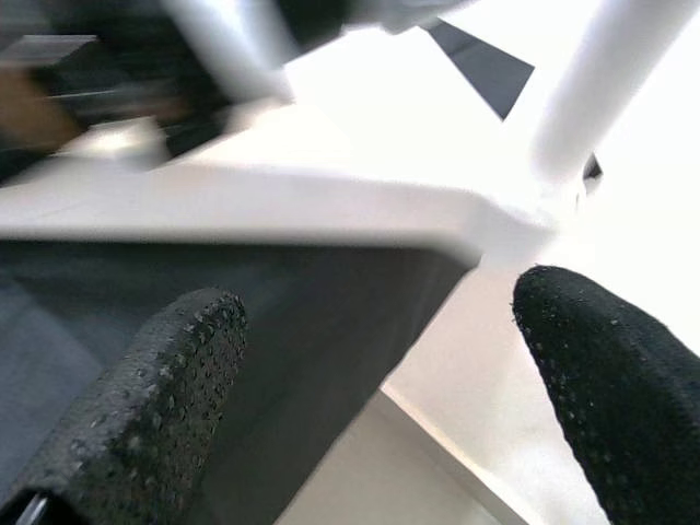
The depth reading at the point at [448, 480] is 0.85 m.
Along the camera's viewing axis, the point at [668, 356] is 0.06 m out.
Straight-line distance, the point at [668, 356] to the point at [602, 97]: 0.20 m.
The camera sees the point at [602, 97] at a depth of 0.22 m.
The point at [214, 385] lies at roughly 0.08 m from the camera.
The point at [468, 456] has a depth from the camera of 0.85 m.
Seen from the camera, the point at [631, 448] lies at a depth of 0.06 m.
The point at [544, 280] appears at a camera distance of 0.09 m.
